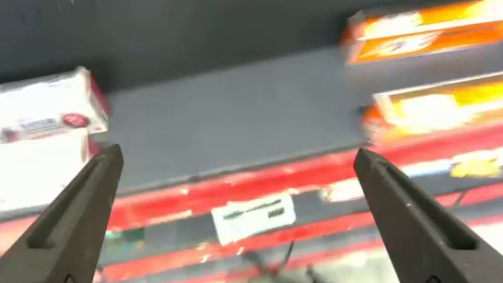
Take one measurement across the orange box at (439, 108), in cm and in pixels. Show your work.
Real size ≈ 4.8 cm
Edge pixels: (435, 84), (443, 130)
Size in the image = √((443 − 435)² + (130 − 84)²) = 47 px
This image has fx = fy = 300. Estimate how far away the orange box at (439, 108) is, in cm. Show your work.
Distance = focal length × real size ÷ size in the image = 300 × 4.8 ÷ 47 = 30.6 cm
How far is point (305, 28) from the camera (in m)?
0.393
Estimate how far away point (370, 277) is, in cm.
124.5
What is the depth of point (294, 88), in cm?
36.0
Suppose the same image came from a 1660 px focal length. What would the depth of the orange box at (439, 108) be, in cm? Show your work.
Distance = focal length × real size ÷ size in the image = 1660 × 4.8 ÷ 47 = 169.5 cm
